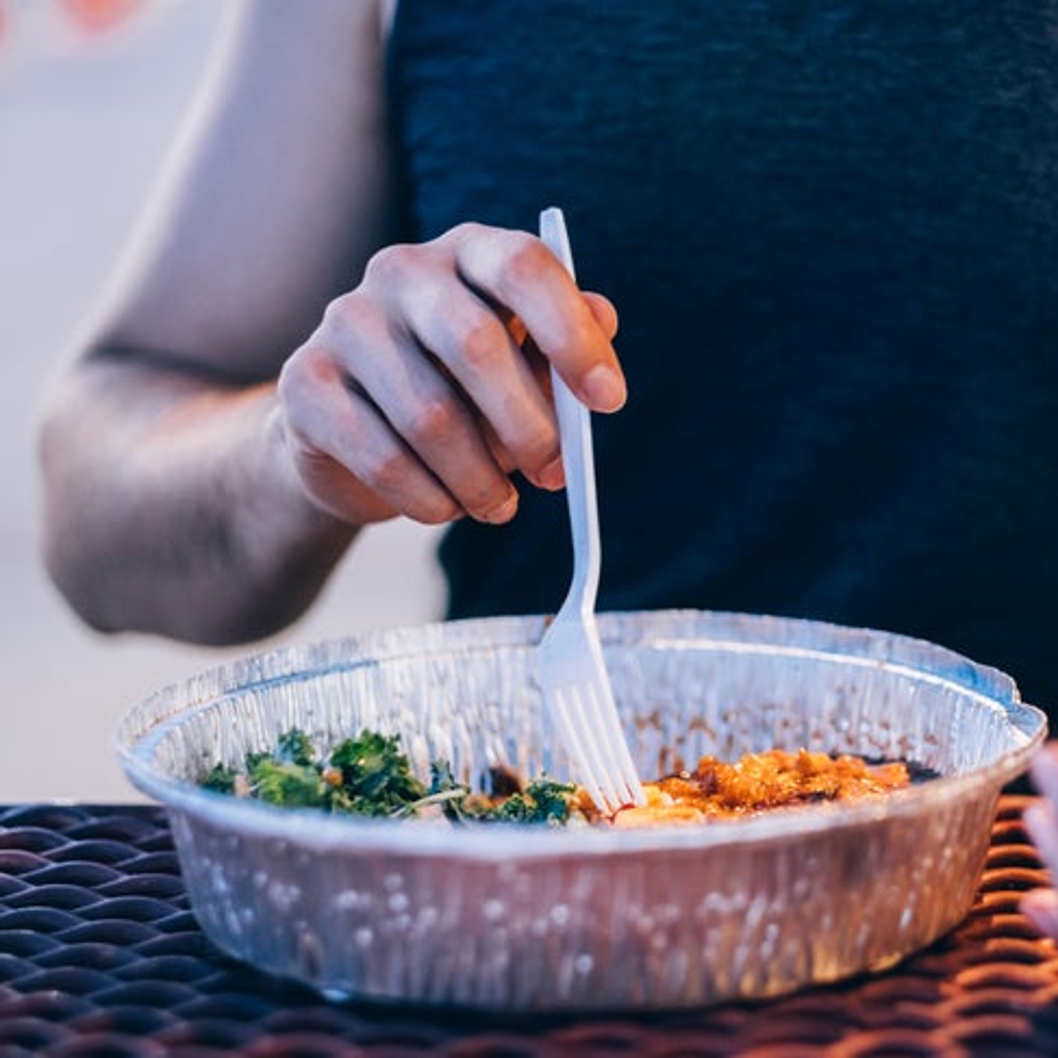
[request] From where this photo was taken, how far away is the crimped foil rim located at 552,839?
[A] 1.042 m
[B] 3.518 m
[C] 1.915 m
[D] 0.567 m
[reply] [D]
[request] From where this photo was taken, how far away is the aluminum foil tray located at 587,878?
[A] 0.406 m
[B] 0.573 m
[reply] [B]
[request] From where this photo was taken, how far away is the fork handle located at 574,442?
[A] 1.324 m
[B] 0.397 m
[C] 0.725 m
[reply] [C]
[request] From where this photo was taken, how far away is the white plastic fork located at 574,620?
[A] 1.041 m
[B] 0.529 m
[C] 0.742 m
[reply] [C]
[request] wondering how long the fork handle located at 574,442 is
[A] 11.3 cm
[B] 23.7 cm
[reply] [A]
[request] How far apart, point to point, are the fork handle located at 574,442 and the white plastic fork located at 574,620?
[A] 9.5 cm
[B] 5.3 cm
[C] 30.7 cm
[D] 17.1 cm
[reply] [B]
